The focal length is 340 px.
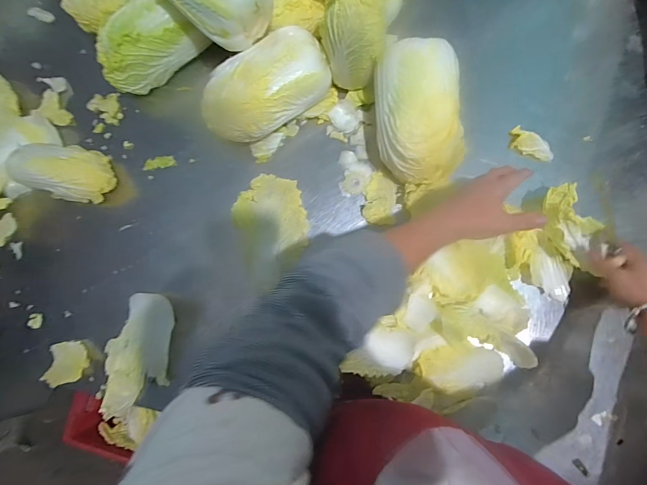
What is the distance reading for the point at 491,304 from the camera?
1.638 ft

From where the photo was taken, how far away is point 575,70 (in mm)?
548

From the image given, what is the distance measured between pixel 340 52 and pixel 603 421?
66.2 centimetres

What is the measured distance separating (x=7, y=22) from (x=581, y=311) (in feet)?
3.706

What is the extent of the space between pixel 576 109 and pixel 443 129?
285mm

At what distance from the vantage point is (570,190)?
495 millimetres

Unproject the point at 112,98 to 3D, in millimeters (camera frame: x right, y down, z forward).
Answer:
(-366, -251, 594)

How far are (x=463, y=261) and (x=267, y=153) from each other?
1.170ft

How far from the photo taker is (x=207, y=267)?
579 millimetres

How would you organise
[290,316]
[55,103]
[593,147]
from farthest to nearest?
[55,103], [593,147], [290,316]

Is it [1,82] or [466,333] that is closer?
[466,333]

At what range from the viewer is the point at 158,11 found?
1.652 ft

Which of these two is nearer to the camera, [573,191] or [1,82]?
[573,191]

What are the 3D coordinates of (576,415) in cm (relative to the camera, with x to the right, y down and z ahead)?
(38.1, 26.1, 50.1)

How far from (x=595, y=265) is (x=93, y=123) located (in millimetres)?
828

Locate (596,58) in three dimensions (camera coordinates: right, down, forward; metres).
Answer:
(0.456, -0.307, 0.544)

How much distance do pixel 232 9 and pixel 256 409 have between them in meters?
0.461

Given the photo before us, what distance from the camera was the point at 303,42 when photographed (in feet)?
1.587

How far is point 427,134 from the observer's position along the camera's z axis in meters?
0.445

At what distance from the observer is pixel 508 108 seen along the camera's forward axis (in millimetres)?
568

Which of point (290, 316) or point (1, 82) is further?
point (1, 82)

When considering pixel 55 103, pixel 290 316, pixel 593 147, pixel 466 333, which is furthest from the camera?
pixel 55 103

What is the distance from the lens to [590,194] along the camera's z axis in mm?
533
